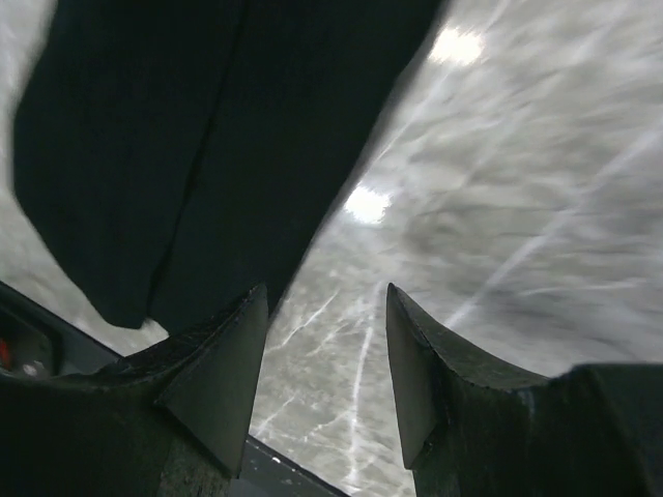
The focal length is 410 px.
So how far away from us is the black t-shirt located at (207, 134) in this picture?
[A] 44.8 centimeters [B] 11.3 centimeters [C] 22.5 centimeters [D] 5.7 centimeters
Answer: C
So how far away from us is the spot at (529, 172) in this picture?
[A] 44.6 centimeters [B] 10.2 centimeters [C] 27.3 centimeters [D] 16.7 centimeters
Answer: D
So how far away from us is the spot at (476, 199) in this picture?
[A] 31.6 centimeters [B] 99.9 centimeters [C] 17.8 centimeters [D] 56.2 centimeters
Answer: C
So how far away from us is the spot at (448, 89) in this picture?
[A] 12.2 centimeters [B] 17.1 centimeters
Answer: B
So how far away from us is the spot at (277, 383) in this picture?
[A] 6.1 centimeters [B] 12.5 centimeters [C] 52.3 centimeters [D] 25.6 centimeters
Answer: D
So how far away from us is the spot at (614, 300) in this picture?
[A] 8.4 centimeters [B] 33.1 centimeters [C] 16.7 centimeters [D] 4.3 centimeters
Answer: C
